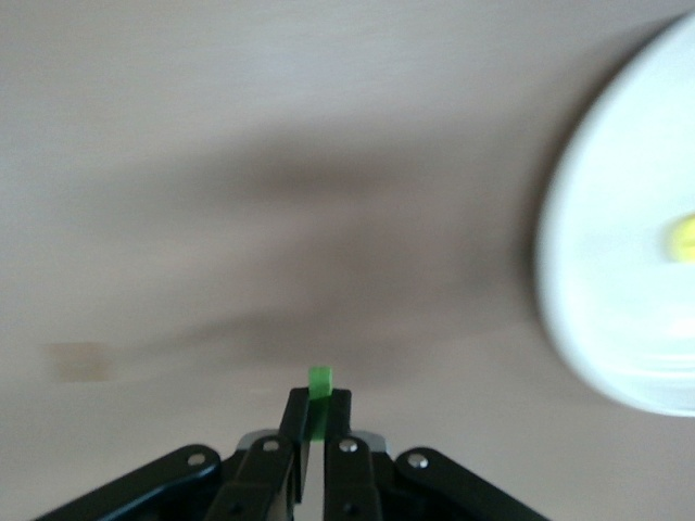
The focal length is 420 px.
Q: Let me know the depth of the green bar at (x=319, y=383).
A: About 15.2 cm
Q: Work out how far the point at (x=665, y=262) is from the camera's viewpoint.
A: About 20.6 cm
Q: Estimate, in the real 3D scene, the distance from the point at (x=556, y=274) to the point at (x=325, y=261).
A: About 11.0 cm
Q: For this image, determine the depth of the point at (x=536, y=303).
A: About 21.4 cm
